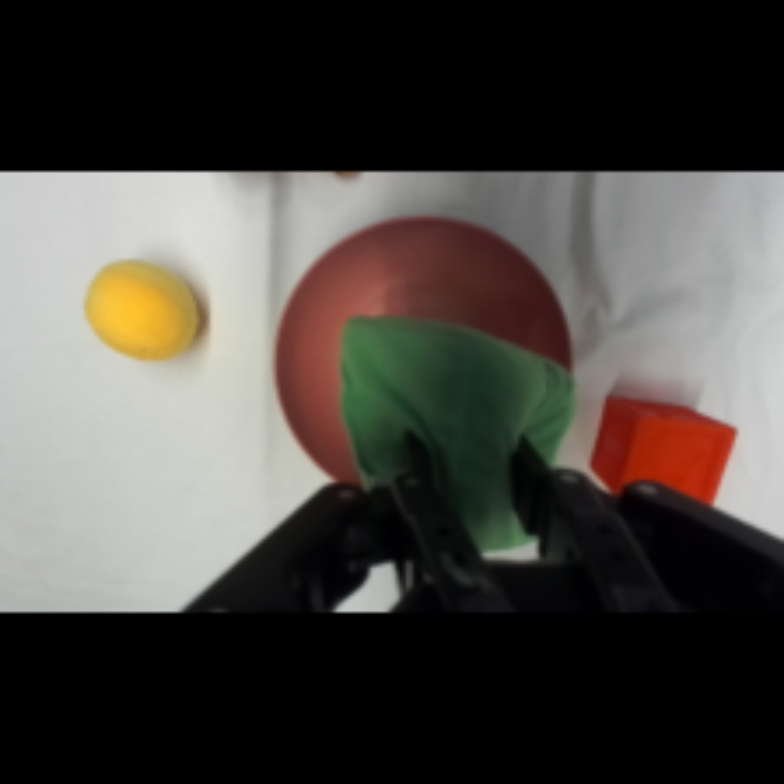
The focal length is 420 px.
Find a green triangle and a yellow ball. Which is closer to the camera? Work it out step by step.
Green triangle: pixel (460, 418), depth ~ 14.6 cm
Yellow ball: pixel (145, 309), depth ~ 26.9 cm
Comparison: 14.6 < 26.9
Answer: green triangle
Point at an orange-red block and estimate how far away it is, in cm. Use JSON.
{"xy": [663, 446], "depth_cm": 25.2}
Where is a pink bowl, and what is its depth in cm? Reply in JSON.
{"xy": [386, 288], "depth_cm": 29.3}
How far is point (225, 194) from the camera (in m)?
0.301
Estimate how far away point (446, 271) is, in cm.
27.9
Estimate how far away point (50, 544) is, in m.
0.383
